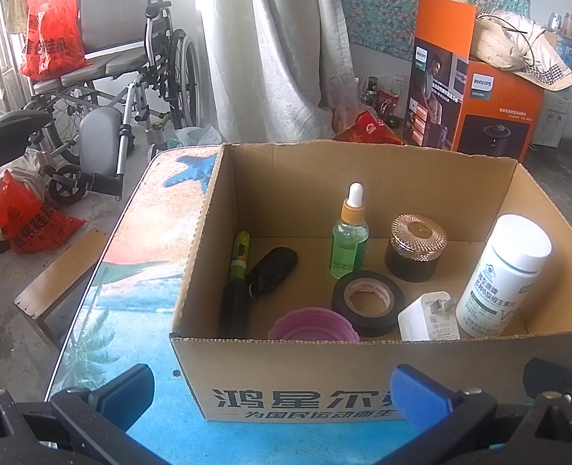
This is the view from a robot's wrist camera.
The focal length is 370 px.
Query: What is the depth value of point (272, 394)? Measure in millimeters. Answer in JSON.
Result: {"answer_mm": 213}
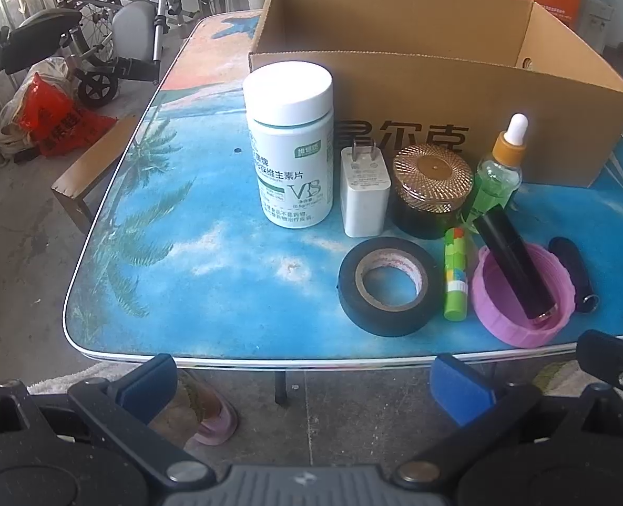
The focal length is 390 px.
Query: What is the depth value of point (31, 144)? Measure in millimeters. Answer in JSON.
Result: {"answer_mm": 1153}
